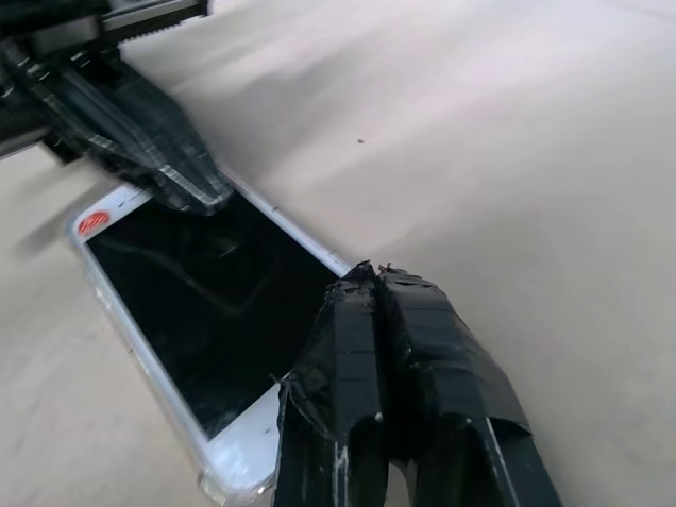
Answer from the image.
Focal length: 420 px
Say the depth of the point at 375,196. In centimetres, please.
13.5cm
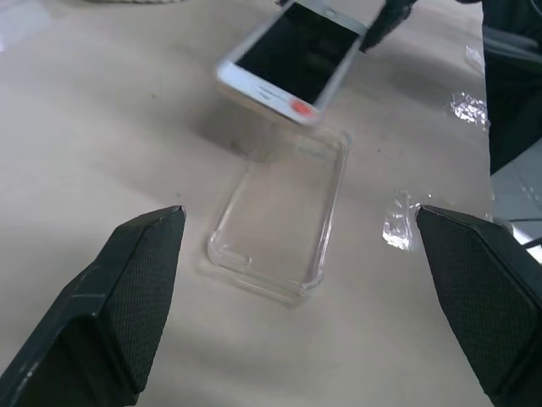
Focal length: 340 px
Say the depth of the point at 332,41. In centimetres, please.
20.6cm
